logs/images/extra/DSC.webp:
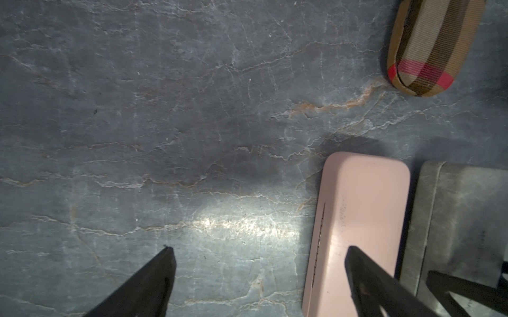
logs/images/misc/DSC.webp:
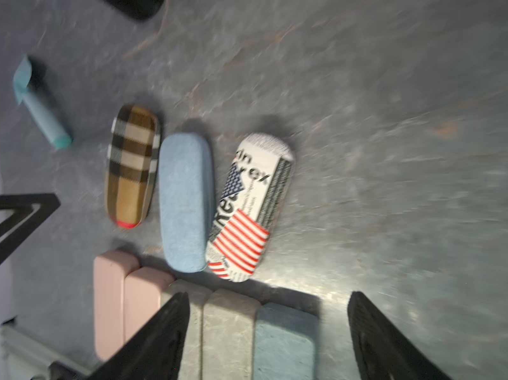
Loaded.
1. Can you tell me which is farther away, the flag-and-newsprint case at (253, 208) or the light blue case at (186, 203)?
Probably the light blue case.
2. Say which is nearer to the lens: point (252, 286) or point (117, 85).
Point (252, 286) is the nearer one.
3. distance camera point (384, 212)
It's 20.3 cm away.
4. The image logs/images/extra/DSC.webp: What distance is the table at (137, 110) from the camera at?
Roughly 14.7 cm from the viewpoint.
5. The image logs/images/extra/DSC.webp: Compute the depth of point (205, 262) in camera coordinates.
About 16.5 cm.
